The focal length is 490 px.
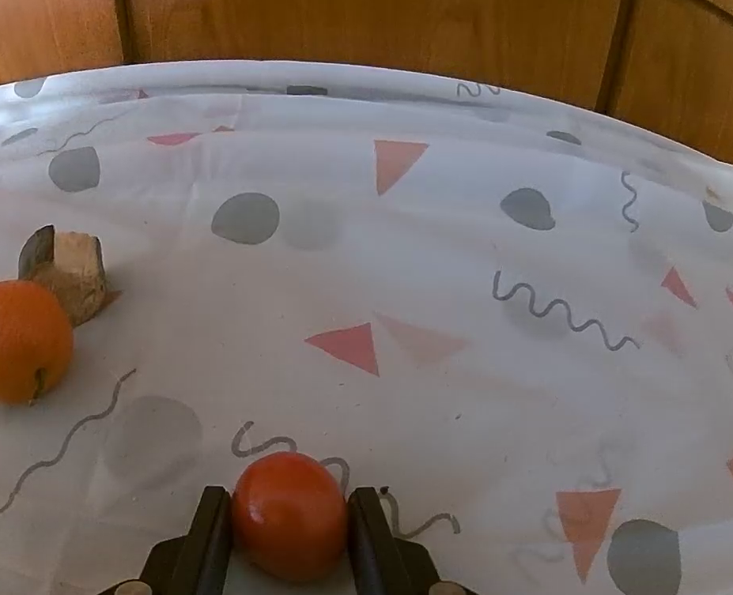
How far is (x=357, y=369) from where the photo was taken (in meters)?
0.156

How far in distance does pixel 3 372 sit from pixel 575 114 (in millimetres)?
393

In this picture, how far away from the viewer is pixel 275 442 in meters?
0.132

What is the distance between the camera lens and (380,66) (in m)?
0.346

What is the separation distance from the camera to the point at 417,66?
0.346 m

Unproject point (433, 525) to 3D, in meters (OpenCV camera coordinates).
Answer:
(0.019, 0.059, 0.118)

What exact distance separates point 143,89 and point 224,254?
0.214 m

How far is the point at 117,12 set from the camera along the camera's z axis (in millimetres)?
301

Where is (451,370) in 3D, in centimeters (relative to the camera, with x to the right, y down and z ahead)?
(2.9, 2.4, 16.0)

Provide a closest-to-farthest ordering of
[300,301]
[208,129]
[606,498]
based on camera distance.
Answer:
[606,498] < [300,301] < [208,129]

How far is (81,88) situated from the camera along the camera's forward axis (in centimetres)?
30.3

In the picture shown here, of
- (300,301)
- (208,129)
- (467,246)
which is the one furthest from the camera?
(208,129)

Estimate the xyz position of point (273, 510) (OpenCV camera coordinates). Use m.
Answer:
(-0.019, 0.045, 0.095)

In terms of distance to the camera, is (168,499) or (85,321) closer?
(168,499)

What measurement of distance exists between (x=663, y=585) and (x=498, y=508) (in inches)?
2.42

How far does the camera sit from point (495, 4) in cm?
31.1

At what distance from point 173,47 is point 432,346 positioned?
0.317 m

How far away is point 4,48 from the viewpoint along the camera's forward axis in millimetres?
297

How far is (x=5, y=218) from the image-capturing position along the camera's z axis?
0.190 metres

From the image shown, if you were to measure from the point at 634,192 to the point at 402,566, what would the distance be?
0.788 feet

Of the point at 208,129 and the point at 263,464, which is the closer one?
the point at 263,464

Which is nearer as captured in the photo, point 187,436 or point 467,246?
point 187,436

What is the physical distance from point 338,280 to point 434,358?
1.94 inches
